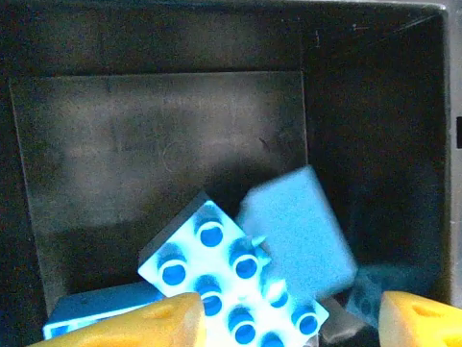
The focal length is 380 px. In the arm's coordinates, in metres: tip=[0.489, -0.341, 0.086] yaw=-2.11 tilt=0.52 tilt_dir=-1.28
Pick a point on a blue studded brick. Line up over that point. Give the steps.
Blue studded brick: pixel (232, 292)
Spot straight below the gripper: (255, 269)
Error right in the image ~ -0.007 m
Error up in the image ~ -0.009 m
Image right, in the arm's axes = (cos(yaw), sin(yaw)) = (cos(-2.11), sin(-2.11)) = (-0.513, -0.858)
Image up, in the arm's axes = (-sin(yaw), cos(yaw)) = (0.858, -0.513)
Move = error right * image right + error up * image up = -0.007 * (-0.513, -0.858) + (-0.009) * (0.858, -0.513) = (-0.004, 0.011) m
Target = tip + move = (0.489, -0.341) + (-0.004, 0.011) = (0.485, -0.330) m
Distance to move = sqrt((-0.004)**2 + 0.011**2) = 0.012 m
Already lined up (within 0.02 m)? 0.012 < 0.02, so yes
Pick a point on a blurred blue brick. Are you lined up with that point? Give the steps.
Blurred blue brick: pixel (295, 230)
Spot straight below the gripper: (255, 269)
Error right in the image ~ 0.014 m
Error up in the image ~ 0.012 m
Image right, in the arm's axes = (cos(yaw), sin(yaw)) = (cos(-2.11), sin(-2.11)) = (-0.513, -0.858)
Image up, in the arm's axes = (-sin(yaw), cos(yaw)) = (0.858, -0.513)
Move = error right * image right + error up * image up = 0.014 * (-0.513, -0.858) + 0.012 * (0.858, -0.513) = (0.003, -0.018) m
Target = tip + move = (0.489, -0.341) + (0.003, -0.018) = (0.492, -0.359) m
Distance to move = sqrt(0.003**2 + (-0.018)**2) = 0.018 m
Lined up (within 0.02 m)? 0.018 < 0.02, so yes
